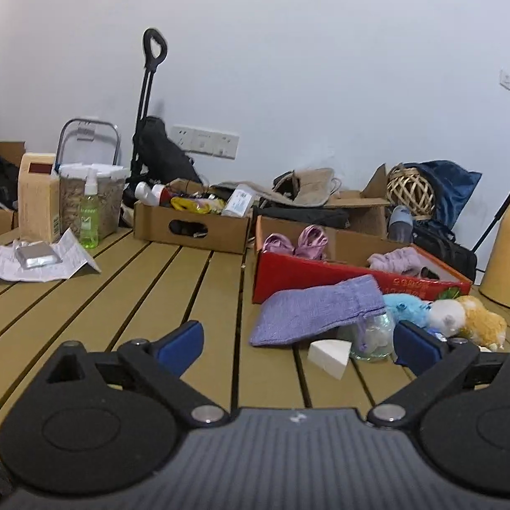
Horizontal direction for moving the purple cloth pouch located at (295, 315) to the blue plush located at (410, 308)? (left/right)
Right.
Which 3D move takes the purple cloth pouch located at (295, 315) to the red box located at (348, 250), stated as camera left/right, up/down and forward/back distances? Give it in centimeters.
Right: 10.1 centimeters, then up: 6.4 centimeters, then forward: 30.5 centimeters.
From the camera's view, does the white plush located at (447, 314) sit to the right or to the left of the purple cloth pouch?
Right.
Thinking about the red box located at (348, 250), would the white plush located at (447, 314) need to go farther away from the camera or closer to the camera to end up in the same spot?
Farther.
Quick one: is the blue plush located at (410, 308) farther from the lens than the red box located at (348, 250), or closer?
Closer.
